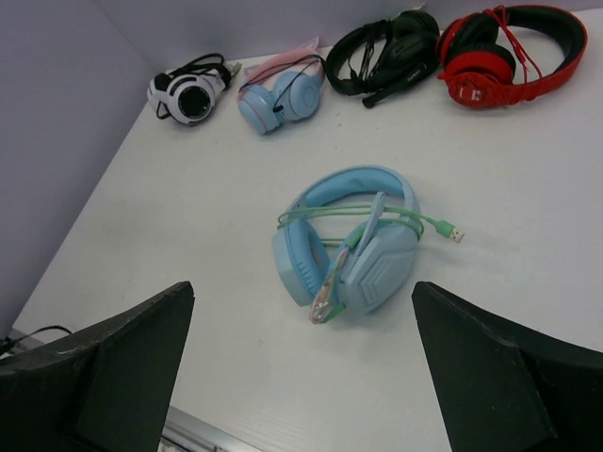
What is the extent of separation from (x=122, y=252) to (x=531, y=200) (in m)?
0.672

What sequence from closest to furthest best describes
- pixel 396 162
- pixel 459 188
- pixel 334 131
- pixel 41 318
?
1. pixel 459 188
2. pixel 396 162
3. pixel 334 131
4. pixel 41 318

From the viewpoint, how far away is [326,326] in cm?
46.8

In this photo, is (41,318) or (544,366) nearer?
(544,366)

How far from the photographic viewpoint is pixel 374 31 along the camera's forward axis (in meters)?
0.649

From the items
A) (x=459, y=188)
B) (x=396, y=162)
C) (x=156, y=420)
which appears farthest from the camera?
(x=396, y=162)

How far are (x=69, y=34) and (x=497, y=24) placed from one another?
845mm

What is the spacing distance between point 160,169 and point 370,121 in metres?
0.446

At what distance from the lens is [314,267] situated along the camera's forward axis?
41.2 cm

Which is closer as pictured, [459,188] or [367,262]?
[367,262]

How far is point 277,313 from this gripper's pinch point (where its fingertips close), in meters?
0.369

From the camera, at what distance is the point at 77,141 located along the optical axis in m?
0.837

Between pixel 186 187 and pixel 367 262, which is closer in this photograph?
pixel 367 262

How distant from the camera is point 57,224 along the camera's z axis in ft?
2.681

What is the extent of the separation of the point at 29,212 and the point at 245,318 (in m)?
0.576

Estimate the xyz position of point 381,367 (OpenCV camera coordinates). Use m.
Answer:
(0.085, 0.158, 0.419)

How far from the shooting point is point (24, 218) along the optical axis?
76.1cm

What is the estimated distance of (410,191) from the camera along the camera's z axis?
0.438 m

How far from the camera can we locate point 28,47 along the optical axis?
73.9cm

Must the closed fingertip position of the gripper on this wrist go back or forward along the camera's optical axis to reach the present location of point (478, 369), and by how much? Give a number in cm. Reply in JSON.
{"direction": "back", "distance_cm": 5.5}

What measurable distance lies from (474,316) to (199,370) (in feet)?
1.594

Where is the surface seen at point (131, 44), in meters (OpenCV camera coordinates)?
(-0.440, -0.464, 0.924)

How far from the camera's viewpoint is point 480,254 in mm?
433

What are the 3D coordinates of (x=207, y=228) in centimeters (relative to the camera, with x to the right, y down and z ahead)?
(-16.8, -0.1, 63.5)

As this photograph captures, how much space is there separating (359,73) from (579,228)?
0.384 m

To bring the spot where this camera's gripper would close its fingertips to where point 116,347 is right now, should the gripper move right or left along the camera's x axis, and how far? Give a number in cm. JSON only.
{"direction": "left", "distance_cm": 4.3}

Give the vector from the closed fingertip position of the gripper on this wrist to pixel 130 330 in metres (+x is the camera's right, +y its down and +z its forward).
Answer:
(-0.043, 0.003, -0.054)
